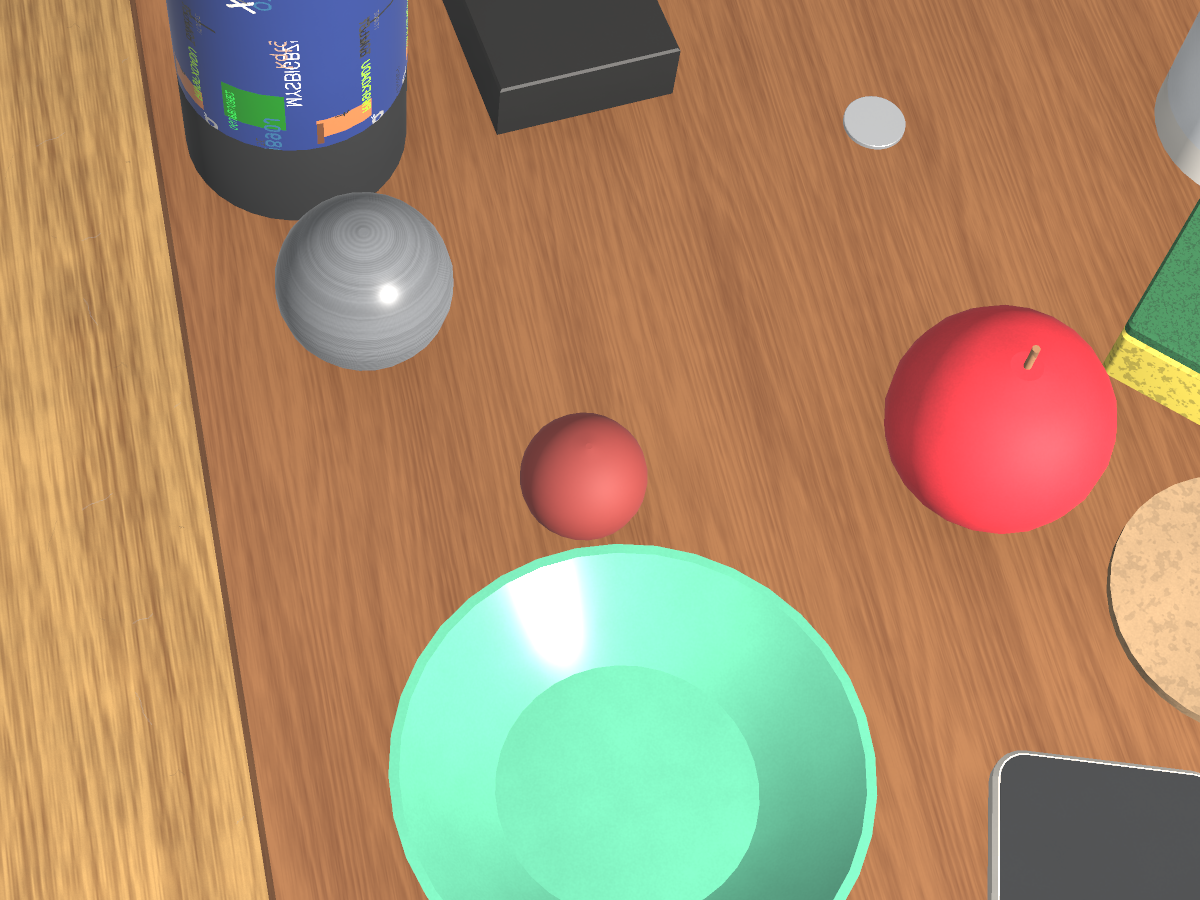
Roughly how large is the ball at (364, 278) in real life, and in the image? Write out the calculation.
Physical span ≈ 5.6 cm
Edges: (364, 192), (364, 370)
Apparent span = 370 - 192 = 178 px
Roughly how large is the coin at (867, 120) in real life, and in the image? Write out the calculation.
Physical span ≈ 2.2 cm
Edges: (845, 113), (903, 132)
Apparent span = √((903 - 845)² + (132 - 113)²) = 61 px
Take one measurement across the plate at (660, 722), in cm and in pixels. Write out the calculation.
Physical span ≈ 13.8 cm
Edges: (394, 722), (866, 722)
Apparent span = 866 - 394 = 472 px
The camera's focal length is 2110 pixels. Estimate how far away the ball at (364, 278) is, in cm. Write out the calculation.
Depth = focal length · physical span / apparent span = 2110 · 5.6 / 178 = 66.4 cm
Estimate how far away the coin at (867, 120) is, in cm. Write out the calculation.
Depth = focal length · physical span / apparent span = 2110 · 2.2 / 61 = 76.1 cm
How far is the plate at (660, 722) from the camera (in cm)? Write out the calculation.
Depth = focal length · physical span / apparent span = 2110 · 13.8 / 472 = 61.7 cm
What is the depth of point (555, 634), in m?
0.642
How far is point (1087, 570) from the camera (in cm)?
68.1
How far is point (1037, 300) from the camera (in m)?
0.729
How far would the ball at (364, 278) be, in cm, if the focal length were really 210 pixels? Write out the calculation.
Depth = focal length · physical span / apparent span = 210 · 5.6 / 178 = 6.6 cm
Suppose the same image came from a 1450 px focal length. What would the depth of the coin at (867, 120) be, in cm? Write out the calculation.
Depth = focal length · physical span / apparent span = 1450 · 2.2 / 61 = 52.3 cm
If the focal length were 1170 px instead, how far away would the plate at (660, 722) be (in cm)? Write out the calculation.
Depth = focal length · physical span / apparent span = 1170 · 13.8 / 472 = 34.2 cm
